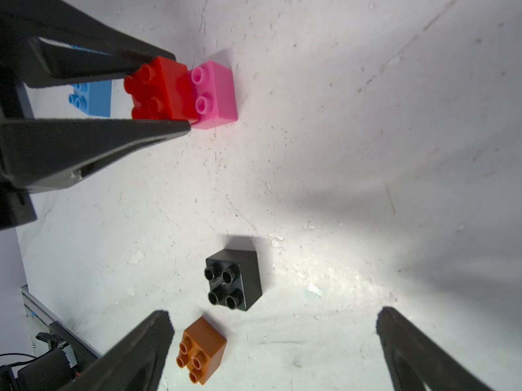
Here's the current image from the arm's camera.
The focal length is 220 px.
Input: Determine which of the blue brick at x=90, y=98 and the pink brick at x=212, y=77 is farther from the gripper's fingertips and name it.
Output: the blue brick
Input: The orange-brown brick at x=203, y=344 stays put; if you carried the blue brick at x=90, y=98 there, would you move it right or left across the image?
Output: right
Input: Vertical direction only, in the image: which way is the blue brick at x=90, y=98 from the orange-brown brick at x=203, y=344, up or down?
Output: up
